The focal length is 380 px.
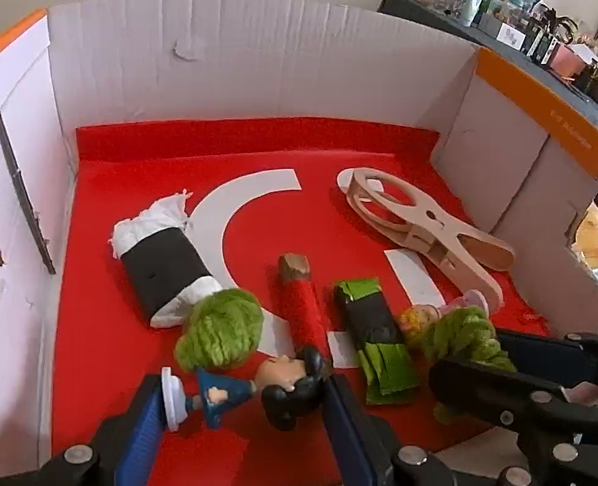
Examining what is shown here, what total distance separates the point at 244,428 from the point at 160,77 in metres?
0.184

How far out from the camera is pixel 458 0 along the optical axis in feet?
3.084

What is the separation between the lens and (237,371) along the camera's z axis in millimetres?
140

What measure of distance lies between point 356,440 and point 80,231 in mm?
166

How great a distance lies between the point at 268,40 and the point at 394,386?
190 millimetres

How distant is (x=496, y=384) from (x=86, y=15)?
0.790ft

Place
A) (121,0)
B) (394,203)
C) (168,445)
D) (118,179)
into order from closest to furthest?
(168,445) → (121,0) → (118,179) → (394,203)

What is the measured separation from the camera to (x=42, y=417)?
105 mm

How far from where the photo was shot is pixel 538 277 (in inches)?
7.93

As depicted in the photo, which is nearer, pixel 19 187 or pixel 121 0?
pixel 19 187

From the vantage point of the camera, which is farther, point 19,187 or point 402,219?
point 402,219

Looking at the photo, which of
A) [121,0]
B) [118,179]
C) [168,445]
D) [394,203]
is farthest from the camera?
[394,203]

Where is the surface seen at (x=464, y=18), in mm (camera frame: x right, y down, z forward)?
(528, -693, 928)

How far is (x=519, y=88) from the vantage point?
0.199 meters

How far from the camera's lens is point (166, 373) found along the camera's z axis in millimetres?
101

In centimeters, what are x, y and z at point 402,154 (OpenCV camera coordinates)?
(8.1, -6.8, 27.8)

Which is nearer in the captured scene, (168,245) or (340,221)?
(168,245)

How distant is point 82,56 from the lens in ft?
0.528

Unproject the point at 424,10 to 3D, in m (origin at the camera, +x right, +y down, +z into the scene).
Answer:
(0.392, -0.690, 0.924)

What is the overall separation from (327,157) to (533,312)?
16.9 centimetres

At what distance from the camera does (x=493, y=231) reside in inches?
9.48

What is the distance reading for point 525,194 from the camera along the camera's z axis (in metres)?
0.213

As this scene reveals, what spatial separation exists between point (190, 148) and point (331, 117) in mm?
95
